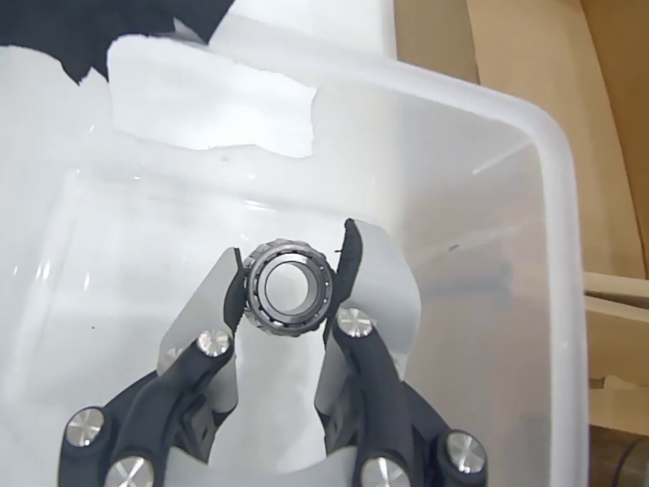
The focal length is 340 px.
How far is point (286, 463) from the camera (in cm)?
15.9
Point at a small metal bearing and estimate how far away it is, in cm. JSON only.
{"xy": [286, 322], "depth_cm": 11.9}
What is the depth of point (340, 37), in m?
0.219
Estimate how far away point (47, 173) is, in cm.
16.5
